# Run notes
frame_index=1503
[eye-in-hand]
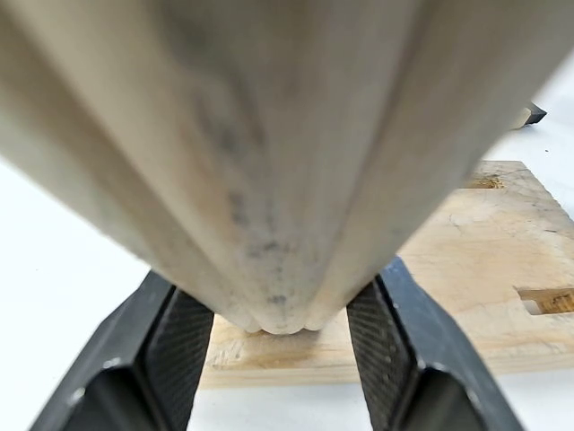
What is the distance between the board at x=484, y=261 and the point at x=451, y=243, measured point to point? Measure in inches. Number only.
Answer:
0.6
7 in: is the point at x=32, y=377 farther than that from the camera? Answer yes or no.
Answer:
No
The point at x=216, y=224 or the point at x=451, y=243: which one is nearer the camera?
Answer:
point at x=216, y=224
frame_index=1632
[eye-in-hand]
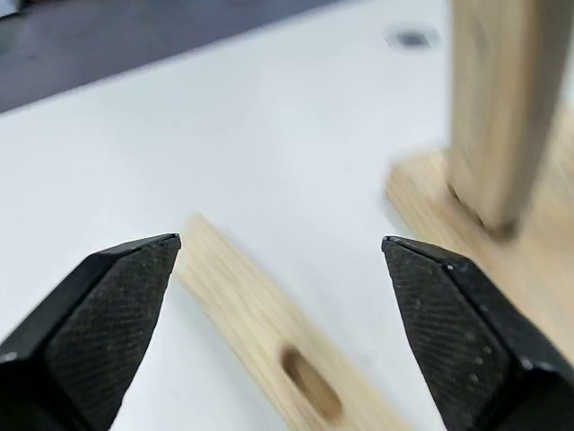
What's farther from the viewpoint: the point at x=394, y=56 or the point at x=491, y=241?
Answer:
point at x=394, y=56
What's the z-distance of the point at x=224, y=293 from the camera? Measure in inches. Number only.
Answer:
6.6
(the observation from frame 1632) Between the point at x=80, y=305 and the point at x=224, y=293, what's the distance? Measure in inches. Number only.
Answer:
4.6
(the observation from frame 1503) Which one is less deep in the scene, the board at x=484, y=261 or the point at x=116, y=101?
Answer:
point at x=116, y=101
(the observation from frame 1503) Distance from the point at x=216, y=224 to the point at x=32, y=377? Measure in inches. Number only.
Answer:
5.1
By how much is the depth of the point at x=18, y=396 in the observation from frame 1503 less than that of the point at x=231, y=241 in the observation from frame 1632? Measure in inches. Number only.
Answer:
3.9
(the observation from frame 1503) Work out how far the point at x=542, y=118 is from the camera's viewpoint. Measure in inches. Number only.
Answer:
11.0
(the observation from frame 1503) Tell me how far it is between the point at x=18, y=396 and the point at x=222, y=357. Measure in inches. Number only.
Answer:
3.4
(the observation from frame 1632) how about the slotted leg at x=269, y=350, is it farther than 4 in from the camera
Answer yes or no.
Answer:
Yes
